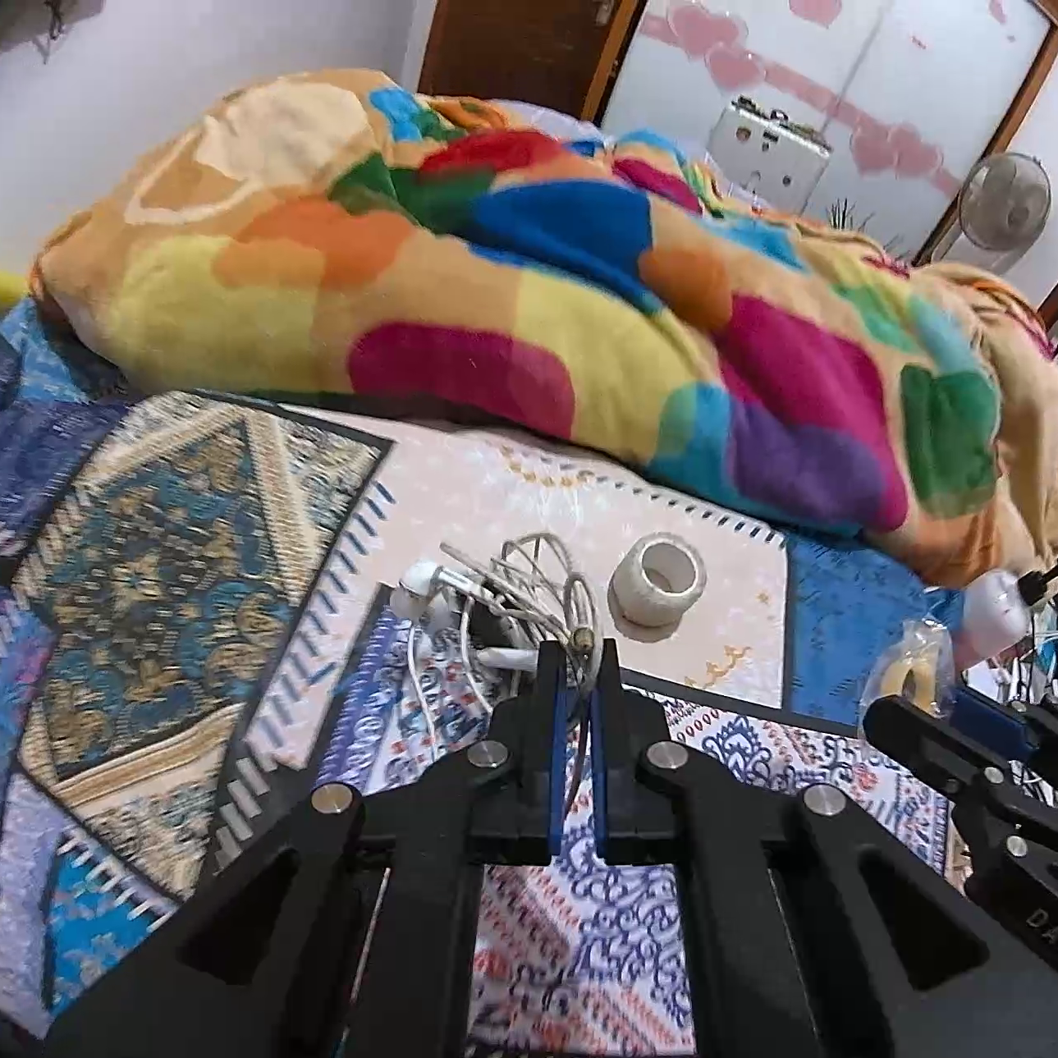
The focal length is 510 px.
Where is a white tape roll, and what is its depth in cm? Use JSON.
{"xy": [656, 583], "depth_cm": 22.0}
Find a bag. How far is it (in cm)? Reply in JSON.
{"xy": [917, 670], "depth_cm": 13.4}
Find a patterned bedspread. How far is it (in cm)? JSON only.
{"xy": [170, 575], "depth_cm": 17.4}
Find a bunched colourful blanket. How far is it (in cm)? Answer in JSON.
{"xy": [580, 313], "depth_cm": 28.8}
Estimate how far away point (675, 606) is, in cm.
20.8
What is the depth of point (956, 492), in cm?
33.4
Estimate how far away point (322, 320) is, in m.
0.246
